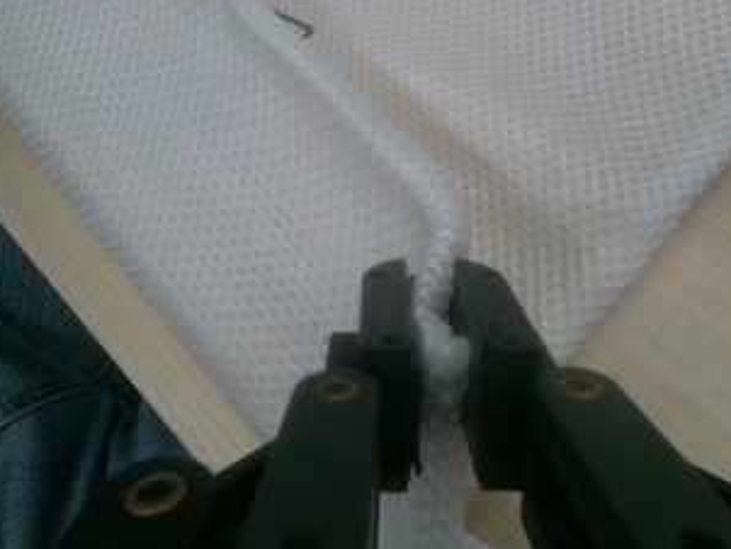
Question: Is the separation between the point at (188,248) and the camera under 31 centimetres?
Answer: yes

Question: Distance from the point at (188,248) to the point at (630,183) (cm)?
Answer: approx. 13.3 centimetres

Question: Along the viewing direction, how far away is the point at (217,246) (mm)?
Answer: approx. 168 millimetres

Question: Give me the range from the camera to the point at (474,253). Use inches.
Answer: approx. 5.9 inches

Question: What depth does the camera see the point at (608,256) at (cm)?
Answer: approx. 13.7 centimetres

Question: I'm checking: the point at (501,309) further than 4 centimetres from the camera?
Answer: yes

